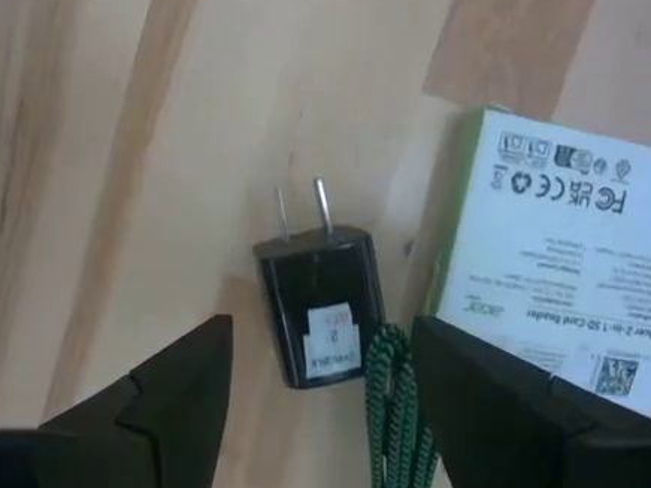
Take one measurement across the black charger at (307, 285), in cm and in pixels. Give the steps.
Physical size ≈ 3.0 cm
Edge pixels: (265, 295), (376, 269)
Apparent size = sqrt((376 - 265)^2 + (295 - 269)^2) = 114 px
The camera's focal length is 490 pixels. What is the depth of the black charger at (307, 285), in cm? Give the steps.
Distance from the camera = focal length * physical size / apparent size = 490 * 3.0 / 114 = 12.9 cm
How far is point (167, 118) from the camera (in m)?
0.149
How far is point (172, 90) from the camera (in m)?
0.148
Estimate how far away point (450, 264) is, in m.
0.151
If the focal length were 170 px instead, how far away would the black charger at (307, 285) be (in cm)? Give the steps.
Distance from the camera = focal length * physical size / apparent size = 170 * 3.0 / 114 = 4.5 cm
